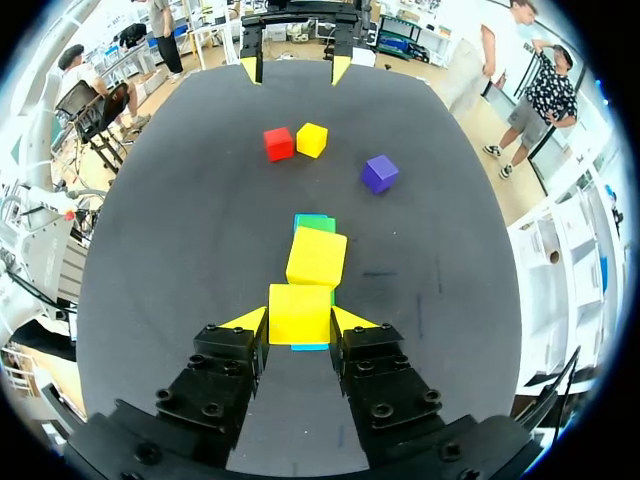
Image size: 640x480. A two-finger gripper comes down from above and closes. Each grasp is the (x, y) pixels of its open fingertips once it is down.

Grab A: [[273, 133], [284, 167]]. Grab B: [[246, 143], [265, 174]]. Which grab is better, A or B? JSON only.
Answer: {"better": "A", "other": "misses"}

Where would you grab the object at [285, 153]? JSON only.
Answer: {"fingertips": [[251, 160], [296, 133]]}

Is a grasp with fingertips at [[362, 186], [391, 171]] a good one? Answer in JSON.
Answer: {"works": true}

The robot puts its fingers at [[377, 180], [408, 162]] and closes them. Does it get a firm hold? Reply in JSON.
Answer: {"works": false, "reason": "finger_hits_object"}

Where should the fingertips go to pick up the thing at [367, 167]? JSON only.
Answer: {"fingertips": [[372, 198], [399, 176]]}

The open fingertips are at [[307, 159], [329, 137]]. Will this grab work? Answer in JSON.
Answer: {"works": true}

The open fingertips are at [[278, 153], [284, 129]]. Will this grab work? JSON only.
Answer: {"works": false, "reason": "misses"}

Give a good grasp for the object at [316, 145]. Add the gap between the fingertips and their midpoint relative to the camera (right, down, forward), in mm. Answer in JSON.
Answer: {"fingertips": [[292, 134], [336, 151]], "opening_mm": 68, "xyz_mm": [8, -122, 264]}

